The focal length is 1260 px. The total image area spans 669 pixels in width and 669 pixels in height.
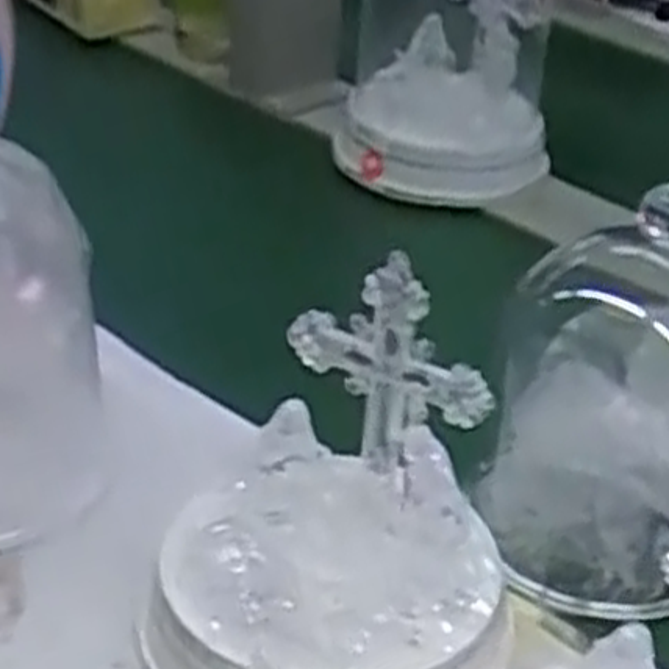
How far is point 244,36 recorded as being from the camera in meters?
1.028

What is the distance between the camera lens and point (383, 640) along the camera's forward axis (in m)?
0.463

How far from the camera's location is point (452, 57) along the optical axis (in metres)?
0.916

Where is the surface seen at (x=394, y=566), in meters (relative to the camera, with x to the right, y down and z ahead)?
(0.024, 0.093, 0.494)

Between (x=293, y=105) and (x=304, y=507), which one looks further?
(x=293, y=105)

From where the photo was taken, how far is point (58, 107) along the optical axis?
3.437 ft

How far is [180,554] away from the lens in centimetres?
49.3

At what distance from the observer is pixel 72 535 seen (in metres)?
0.543

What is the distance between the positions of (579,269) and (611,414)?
64 mm

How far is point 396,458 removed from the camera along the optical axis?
50.6 cm

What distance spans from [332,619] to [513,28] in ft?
1.678

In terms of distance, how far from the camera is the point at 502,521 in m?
0.565

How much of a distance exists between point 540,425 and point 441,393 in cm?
8.1

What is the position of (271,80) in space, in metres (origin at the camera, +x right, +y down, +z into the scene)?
(-0.050, -0.205, 1.068)

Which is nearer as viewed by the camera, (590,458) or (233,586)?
(233,586)

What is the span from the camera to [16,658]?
0.500 metres

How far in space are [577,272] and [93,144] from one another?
0.569m

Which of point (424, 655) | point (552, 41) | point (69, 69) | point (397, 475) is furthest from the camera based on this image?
point (69, 69)

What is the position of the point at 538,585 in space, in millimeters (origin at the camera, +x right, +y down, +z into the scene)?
(91, 111, 546)

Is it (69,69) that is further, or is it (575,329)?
(69,69)

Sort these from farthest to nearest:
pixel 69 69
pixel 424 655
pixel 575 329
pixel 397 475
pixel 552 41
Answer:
pixel 69 69 → pixel 552 41 → pixel 575 329 → pixel 397 475 → pixel 424 655

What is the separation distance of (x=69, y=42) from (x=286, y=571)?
69.9 cm

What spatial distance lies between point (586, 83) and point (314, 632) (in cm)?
57.4
